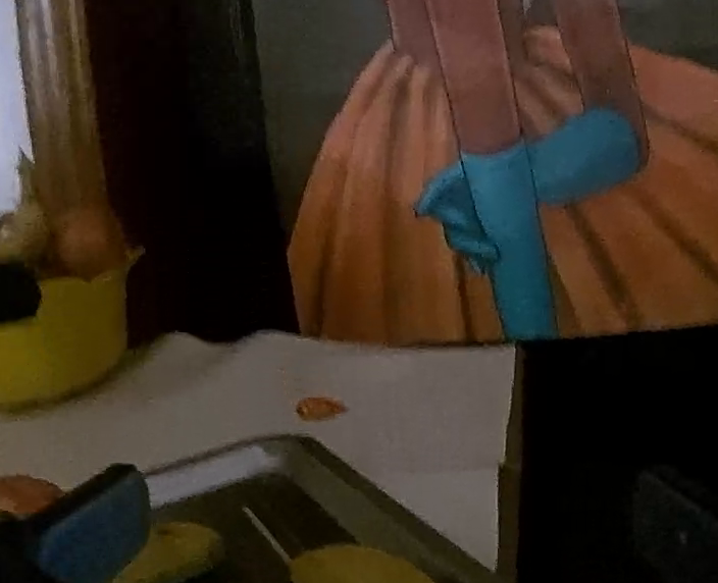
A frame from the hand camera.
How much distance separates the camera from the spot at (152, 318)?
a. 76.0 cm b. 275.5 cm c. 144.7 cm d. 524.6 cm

a. 76.0 cm

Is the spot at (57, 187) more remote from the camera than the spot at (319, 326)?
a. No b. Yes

a. No

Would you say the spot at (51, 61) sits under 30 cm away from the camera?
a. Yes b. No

b. No

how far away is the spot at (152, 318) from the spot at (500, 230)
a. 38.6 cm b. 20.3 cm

a. 38.6 cm

